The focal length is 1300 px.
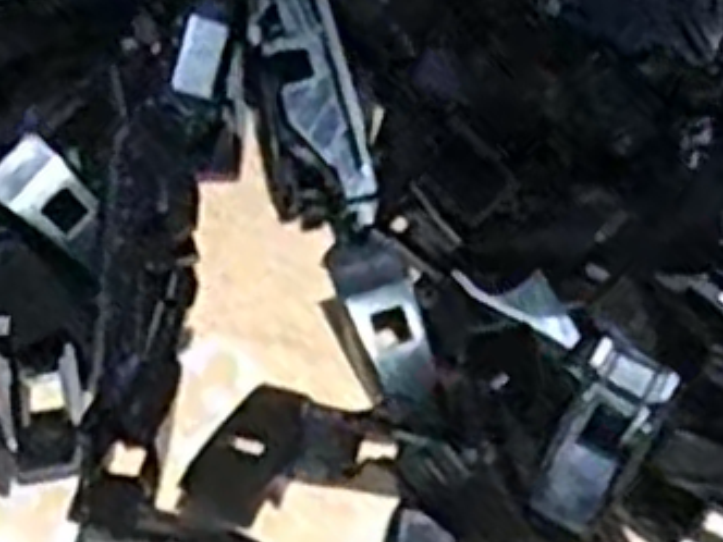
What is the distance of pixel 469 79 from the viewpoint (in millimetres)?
329

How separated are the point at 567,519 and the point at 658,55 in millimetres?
118

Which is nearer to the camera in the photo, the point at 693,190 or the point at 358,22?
the point at 693,190

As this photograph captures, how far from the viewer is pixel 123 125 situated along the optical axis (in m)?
0.33

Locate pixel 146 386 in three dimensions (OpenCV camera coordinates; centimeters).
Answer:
(-4.9, 2.6, 29.8)

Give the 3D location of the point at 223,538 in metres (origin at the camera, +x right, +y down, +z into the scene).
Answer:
(-0.031, 0.059, 0.290)

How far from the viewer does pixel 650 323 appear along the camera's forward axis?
0.29 meters

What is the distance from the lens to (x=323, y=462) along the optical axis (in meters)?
0.30

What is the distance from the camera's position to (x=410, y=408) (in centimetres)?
30.0

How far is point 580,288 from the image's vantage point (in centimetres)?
30.4

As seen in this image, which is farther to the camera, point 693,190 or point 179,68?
point 179,68

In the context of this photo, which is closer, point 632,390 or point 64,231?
point 632,390

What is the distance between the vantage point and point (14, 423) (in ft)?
1.00

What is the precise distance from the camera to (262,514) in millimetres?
293

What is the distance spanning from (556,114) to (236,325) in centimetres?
9.6

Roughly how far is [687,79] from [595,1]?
1.31 inches

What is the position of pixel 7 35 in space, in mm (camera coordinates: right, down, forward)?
(-89, -59, 331)

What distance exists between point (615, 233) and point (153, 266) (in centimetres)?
10.8

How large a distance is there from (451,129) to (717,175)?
2.63 inches

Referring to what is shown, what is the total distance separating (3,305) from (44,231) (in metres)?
0.02

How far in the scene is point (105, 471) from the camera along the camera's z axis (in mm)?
299
